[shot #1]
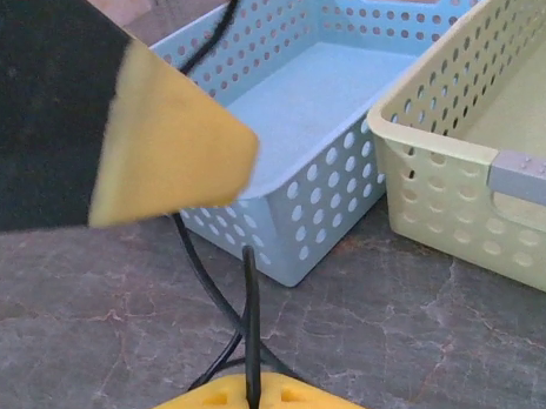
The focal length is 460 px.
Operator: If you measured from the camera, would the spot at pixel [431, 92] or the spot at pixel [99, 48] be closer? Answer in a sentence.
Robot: The spot at pixel [99, 48] is nearer.
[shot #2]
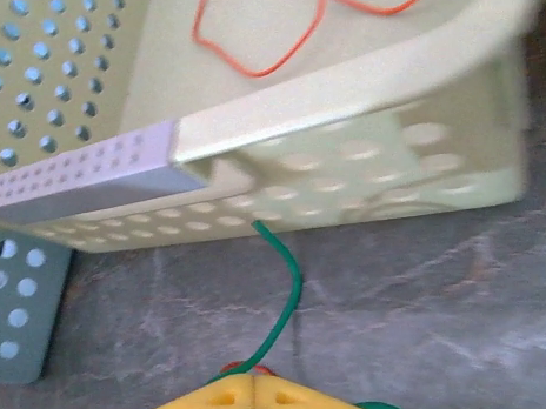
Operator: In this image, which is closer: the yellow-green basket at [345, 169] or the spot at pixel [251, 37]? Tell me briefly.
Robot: Going with the yellow-green basket at [345, 169].
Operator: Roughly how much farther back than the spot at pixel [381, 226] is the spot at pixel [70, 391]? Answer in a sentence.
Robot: I'd say 2.1 inches.
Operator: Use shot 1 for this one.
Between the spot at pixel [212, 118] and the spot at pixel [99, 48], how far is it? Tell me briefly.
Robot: Somewhere around 1.1 inches.
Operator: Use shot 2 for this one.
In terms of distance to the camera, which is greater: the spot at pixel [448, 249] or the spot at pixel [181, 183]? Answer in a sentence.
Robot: The spot at pixel [448, 249], it's more distant.
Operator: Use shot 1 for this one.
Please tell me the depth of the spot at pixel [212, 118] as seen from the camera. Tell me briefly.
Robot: Roughly 4.0 inches from the viewpoint.
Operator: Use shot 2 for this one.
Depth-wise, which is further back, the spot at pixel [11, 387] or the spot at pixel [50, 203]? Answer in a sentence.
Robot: That would be the spot at pixel [11, 387].
